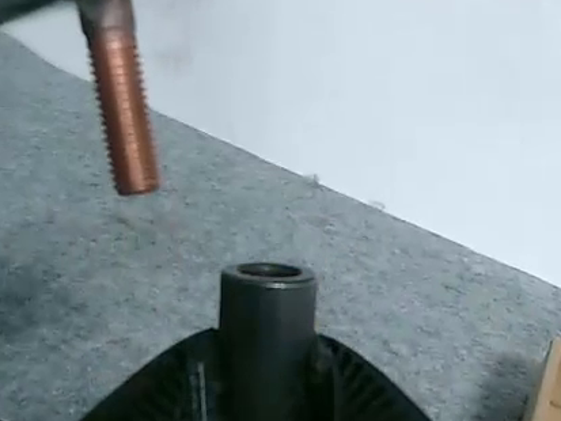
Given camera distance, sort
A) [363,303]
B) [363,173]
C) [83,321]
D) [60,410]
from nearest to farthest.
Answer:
[60,410] < [83,321] < [363,303] < [363,173]

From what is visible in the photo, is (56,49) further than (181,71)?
Yes

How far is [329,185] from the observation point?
0.536 metres

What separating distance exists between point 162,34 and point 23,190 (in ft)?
0.732

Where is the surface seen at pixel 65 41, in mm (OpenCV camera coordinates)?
(-222, -174, 649)

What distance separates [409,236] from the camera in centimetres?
48.2

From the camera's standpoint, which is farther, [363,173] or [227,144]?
[227,144]

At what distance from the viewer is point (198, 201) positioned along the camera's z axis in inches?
18.34

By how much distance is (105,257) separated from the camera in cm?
37.8

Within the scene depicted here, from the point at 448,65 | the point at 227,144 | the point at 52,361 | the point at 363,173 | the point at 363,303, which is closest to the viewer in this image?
the point at 52,361

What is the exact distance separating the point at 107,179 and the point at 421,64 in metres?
0.251

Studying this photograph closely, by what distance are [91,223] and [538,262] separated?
32.6cm

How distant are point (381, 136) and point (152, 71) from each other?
0.242m

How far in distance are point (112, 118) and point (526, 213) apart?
0.403 metres

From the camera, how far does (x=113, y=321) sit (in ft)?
1.078

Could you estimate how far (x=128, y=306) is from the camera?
34.2 cm

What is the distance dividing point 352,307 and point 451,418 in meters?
0.095

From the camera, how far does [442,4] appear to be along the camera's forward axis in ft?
1.435

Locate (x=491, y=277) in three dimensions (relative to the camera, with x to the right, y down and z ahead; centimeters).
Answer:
(15.7, 5.0, 45.1)

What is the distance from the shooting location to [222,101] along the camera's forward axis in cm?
56.8

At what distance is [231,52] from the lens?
0.545 metres

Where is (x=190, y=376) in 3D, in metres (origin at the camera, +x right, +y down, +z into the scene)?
(-0.016, 0.030, 0.111)

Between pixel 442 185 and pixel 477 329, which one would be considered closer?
pixel 477 329
